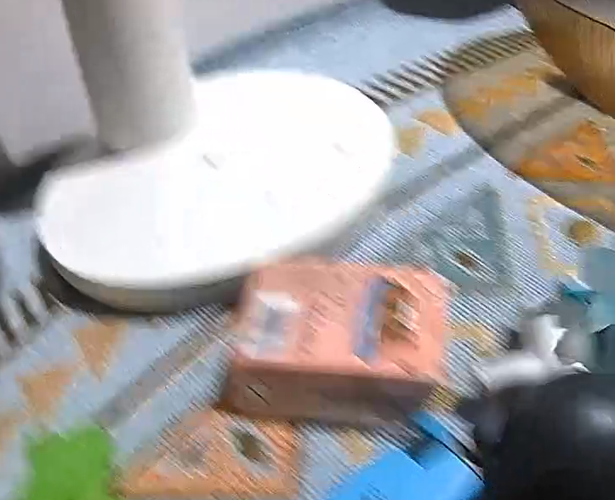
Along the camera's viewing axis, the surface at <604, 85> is 20.3 cm out.
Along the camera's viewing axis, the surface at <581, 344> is 11.6 cm out.
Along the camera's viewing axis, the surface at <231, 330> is 16.8 cm out.
